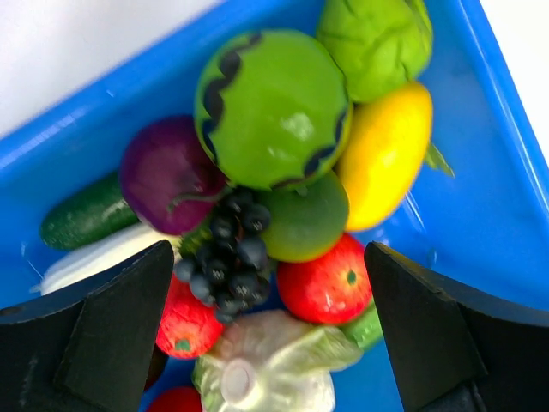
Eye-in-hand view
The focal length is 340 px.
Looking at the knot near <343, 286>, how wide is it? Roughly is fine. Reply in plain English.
The camera can't see the knot from here.
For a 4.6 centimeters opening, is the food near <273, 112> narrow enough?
No
